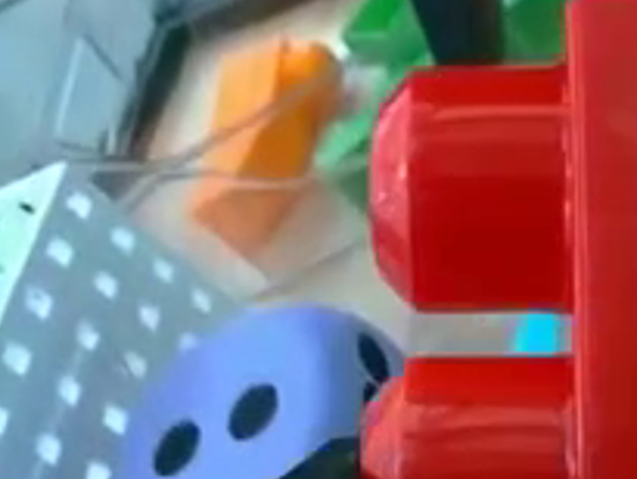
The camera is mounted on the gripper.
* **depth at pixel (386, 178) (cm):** 9.9
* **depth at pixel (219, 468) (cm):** 27.0
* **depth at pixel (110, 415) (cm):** 33.4
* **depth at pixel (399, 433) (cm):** 9.0
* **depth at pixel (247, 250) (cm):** 47.5
